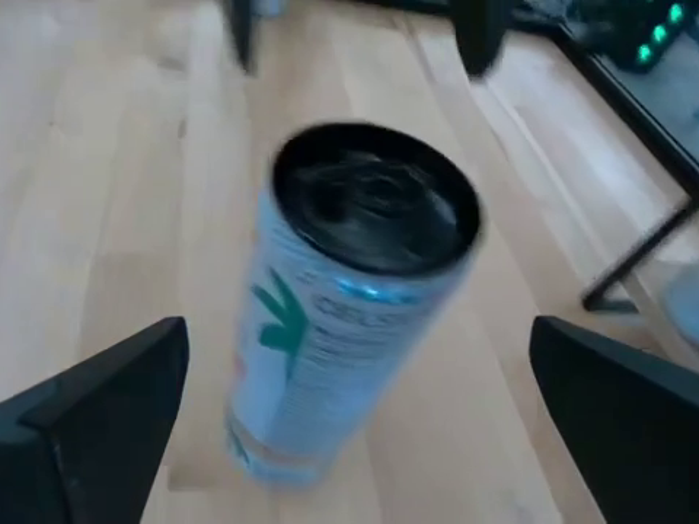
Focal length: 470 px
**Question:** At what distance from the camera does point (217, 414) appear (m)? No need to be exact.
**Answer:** That's 0.23 m.

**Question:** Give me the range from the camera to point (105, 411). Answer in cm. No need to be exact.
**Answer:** About 7 cm.

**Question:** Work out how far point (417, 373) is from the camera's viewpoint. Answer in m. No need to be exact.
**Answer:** That's 0.27 m.

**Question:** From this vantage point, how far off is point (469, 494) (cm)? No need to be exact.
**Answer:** Looks like 24 cm.

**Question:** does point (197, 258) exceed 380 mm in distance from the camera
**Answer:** no

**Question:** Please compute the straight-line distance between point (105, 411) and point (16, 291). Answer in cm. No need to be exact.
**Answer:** Just about 22 cm.

